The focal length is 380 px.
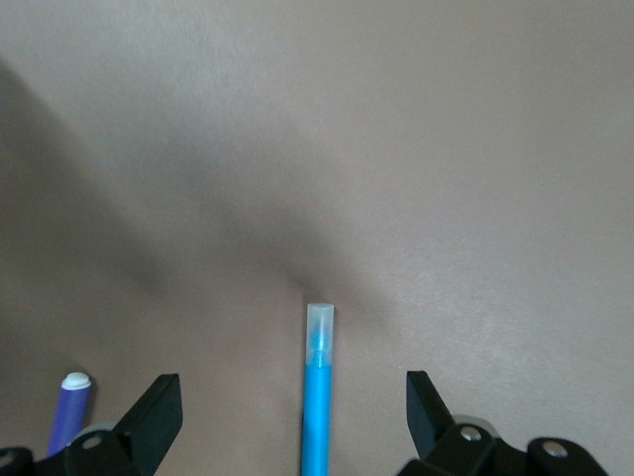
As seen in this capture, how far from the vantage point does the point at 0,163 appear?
9.38 inches

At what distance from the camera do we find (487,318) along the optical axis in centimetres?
22.5

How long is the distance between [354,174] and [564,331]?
0.505 ft

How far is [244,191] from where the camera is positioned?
23.2 cm

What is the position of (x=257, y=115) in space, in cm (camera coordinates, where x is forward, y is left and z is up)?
(23.0, 3.7, 7.5)

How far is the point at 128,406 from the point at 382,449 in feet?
0.52

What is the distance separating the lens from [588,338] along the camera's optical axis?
0.728 ft

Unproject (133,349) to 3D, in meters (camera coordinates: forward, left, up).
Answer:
(0.236, 0.115, -0.068)

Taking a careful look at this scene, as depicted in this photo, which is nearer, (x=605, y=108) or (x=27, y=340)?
(x=605, y=108)

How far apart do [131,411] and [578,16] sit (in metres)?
0.29

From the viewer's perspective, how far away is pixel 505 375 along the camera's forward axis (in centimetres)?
22.5

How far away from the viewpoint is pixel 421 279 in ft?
0.74

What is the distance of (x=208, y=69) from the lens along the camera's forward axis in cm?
23.1

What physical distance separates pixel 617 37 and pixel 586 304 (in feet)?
0.51

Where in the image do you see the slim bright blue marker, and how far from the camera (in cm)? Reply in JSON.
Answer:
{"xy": [317, 396], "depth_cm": 22.0}

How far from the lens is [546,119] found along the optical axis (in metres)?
0.22
